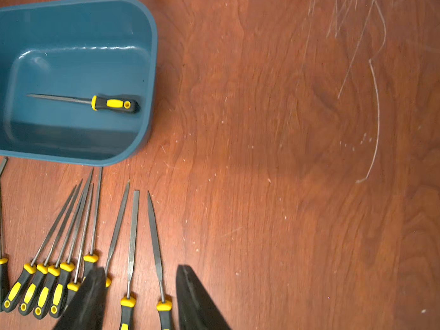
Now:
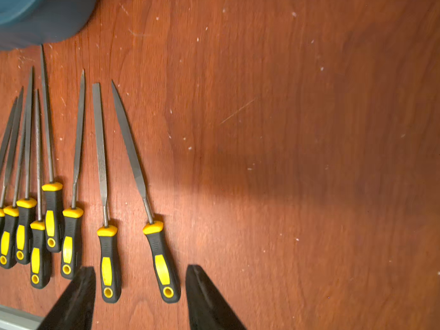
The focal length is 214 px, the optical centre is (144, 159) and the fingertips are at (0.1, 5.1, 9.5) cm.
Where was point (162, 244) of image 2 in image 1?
[170, 320]
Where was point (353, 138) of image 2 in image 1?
[305, 267]
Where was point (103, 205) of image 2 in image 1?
[128, 280]
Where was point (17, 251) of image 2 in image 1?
[52, 306]
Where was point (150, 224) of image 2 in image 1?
[162, 302]
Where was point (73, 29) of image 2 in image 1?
[128, 155]
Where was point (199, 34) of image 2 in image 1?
[210, 176]
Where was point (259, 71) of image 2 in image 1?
[246, 209]
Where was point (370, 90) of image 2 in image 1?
[314, 237]
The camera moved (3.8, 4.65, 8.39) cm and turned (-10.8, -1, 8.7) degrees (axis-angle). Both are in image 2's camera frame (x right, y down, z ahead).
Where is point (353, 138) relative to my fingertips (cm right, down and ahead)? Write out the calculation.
Same point in image 1: (305, 267)
Lens distortion: small, but non-square pixels can throw off triangulation
Estimated depth ≈ 14.1 cm
Right of the camera ≈ 13.9 cm
Down from the camera ≈ -1.3 cm
Offset = (right, down, depth) - fingertips = (13.9, -1.3, 14.1) - (0.1, 5.1, 9.5) = (13.8, -6.4, 4.6) cm
Between the fingers? no
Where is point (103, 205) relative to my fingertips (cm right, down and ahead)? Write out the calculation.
Same point in image 1: (128, 280)
Lens distortion: small
With the camera's turn undone = (128, 280) rotated by (10.8, 1, -8.7) degrees = (147, 232)
Disparity in x = 147 - 103 = 44 px
Pixels from centre = 147 - 144 = 3 px
Depth = (focal length × move right - pixels from centre × move ahead) / disparity = (214 × 3.8 - 3 × 8.39) / 44 = (813.2 - 25.17) / 44 = 788.03 / 44 = 17.9 cm
Right of the camera ≈ -3.4 cm
Down from the camera ≈ 3.6 cm
Offset = (right, down, depth) - fingertips = (-3.4, 3.6, 17.9) - (0.1, 5.1, 9.5) = (-3.5, -1.5, 8.4) cm
Between the fingers? no
